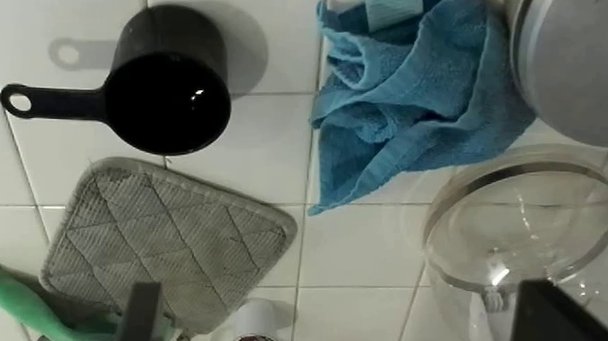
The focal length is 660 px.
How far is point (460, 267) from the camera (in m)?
0.542
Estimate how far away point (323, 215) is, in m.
0.543
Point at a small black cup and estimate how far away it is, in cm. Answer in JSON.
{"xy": [162, 100], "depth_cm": 40.6}
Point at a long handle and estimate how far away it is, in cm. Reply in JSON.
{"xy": [30, 102], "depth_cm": 39.3}
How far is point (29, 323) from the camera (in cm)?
59.4
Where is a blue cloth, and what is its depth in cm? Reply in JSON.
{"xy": [419, 104], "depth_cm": 38.5}
